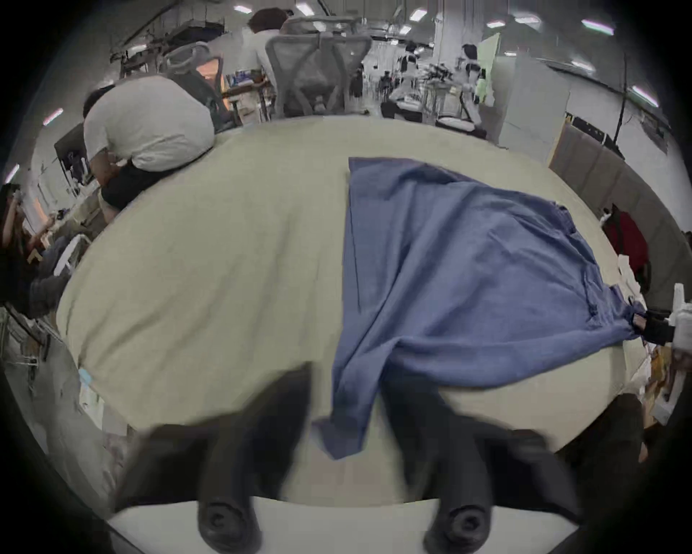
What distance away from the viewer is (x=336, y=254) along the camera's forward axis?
0.254 metres

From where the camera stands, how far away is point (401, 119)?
2.670 metres

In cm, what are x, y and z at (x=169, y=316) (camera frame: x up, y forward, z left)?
(-4.9, 19.6, 22.6)

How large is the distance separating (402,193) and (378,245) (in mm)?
129

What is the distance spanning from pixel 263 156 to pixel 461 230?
0.526 meters

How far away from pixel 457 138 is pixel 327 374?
3.346ft

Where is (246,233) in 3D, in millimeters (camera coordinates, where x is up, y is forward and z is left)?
(67, 281, 150)

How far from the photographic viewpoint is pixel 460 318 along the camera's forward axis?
200 millimetres

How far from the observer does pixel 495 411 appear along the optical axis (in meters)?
0.142

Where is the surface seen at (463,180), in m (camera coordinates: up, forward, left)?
(0.204, 0.354, -0.245)

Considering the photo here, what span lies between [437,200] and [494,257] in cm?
13.5

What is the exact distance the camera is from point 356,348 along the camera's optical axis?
17.8cm

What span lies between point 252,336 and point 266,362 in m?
0.032

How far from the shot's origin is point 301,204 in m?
0.322

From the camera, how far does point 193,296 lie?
0.215 metres

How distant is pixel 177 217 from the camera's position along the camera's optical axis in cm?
32.5

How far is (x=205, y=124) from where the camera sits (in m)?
0.514

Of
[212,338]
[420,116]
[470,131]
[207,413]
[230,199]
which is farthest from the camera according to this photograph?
[420,116]

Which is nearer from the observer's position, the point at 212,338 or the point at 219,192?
the point at 212,338

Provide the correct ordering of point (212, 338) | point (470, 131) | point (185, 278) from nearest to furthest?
point (212, 338)
point (185, 278)
point (470, 131)

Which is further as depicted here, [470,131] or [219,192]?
[470,131]

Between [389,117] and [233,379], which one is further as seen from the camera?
[389,117]

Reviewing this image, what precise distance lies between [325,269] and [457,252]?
0.572ft
